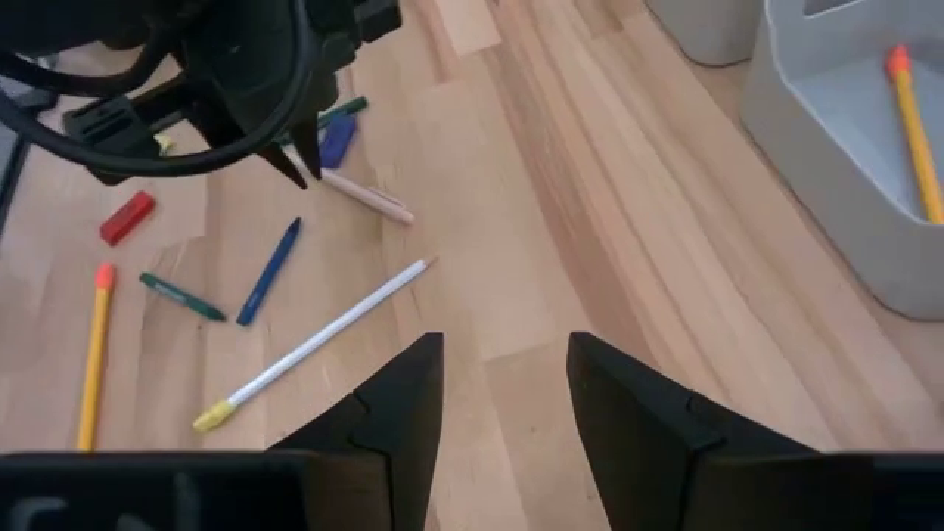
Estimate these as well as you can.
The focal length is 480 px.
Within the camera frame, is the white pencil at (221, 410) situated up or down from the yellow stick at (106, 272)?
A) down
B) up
A

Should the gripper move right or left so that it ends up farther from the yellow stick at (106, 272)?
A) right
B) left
A

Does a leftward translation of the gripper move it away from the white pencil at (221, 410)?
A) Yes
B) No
B

